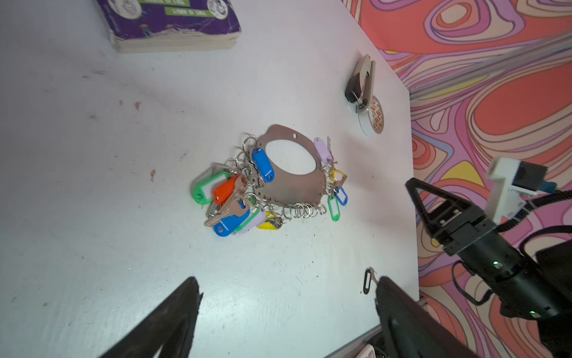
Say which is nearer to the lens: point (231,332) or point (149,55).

Point (149,55).

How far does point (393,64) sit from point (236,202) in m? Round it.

About 0.75 m.

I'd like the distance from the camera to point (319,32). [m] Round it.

It's about 0.41 m away.

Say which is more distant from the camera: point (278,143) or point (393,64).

The more distant is point (393,64).

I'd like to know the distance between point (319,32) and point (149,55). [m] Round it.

Estimated: 0.33 m.

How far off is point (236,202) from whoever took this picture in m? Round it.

0.25 m.

